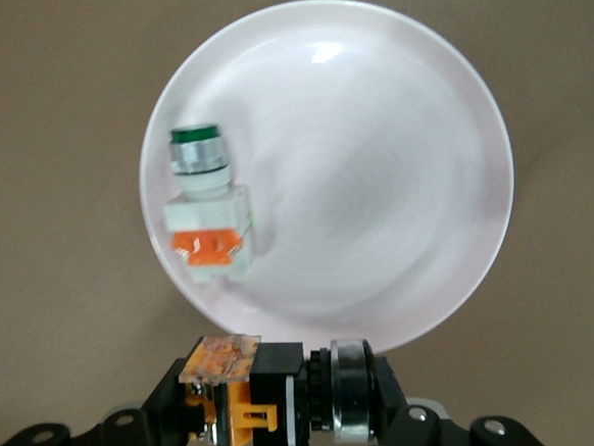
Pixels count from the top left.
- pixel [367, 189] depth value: 20.9cm
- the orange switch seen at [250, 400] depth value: 12.5cm
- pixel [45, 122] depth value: 21.7cm
